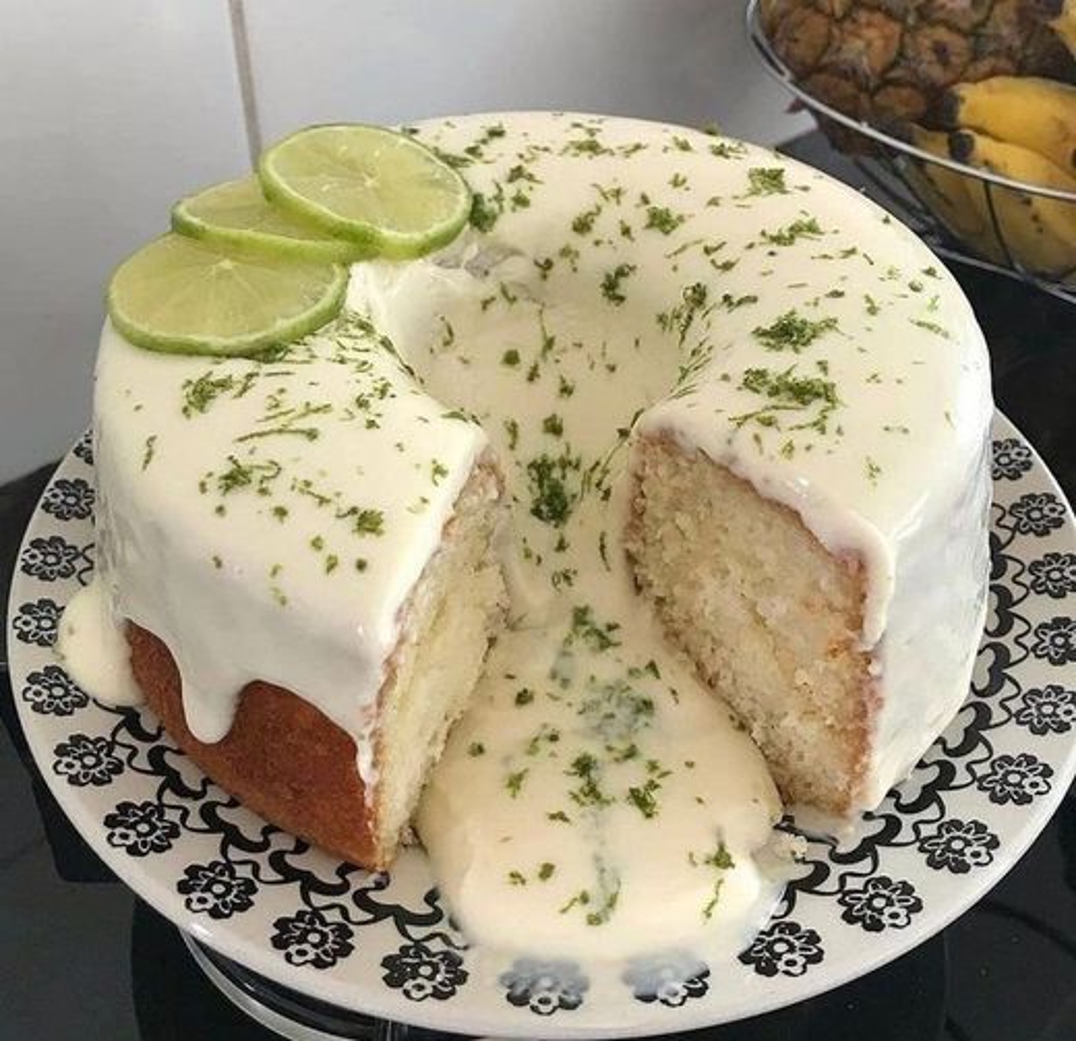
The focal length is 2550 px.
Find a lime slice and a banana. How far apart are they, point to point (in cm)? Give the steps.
Lime slice: at (220, 299), depth ≈ 62.0 cm
Banana: at (952, 197), depth ≈ 77.1 cm
Difference in the image plane ≈ 20.7 cm
Depth difference = 77.1 - 62.0 = 15.1 cm
Straight-line distance = √(difference in the image plane² + depth difference²) = √(20.7² + 15.1²) = 25.6 cm
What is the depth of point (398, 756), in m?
0.60
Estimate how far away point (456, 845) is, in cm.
60.1
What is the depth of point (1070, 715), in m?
0.62
